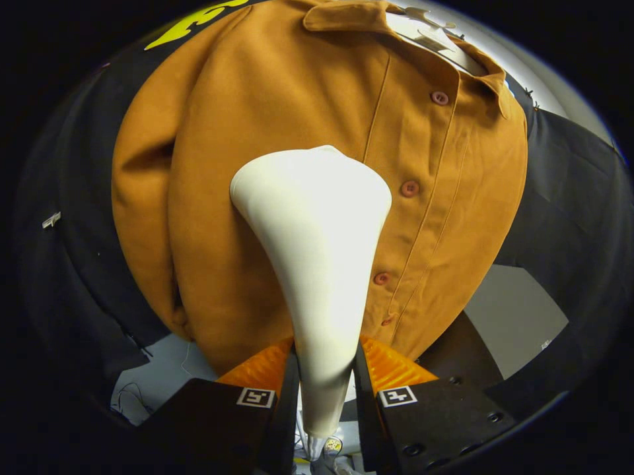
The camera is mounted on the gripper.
**Question:** Depth of the white garment steamer at pixel 316,251 from the viewer?
**Answer:** I'd say 103 millimeters.

**Question:** I'm wondering how far the brown button-up shirt at pixel 271,132 is from the spot at pixel 282,382.
**Answer:** I'd say 150 millimeters.

**Question:** What is the distance between the spot at pixel 442,159 and the white garment steamer at pixel 316,251, measured point to point?
**Answer:** About 135 millimeters apart.

**Question:** Say the depth of the spot at pixel 452,168.
**Answer:** The spot at pixel 452,168 sits about 149 millimeters away.

**Question:** In the actual world, the spot at pixel 247,340 is how far from the spot at pixel 286,96?
**Answer:** 226 millimeters

